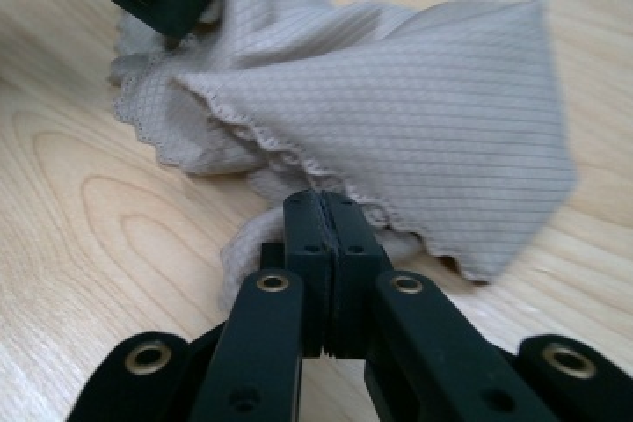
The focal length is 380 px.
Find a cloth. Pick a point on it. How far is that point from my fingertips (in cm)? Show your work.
Where the fingertips would meet: at (316, 233), depth ≈ 11.2 cm
Cloth: at (407, 97), depth ≈ 8.7 cm
Ahead = object depth - fingertip depth = 8.7 - 11.2 = -2.5 cm
Right of the fingertips ≈ 1.9 cm
Down from the fingertips ≈ -3.2 cm
Total distance = sqrt(ahead^2 + right^2 + down^2) = sqrt((-2.5)^2 + 1.9^2 + (-3.2)^2) = 4.5 cm
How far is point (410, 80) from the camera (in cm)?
8.6
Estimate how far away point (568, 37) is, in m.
0.18
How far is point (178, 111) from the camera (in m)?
0.12
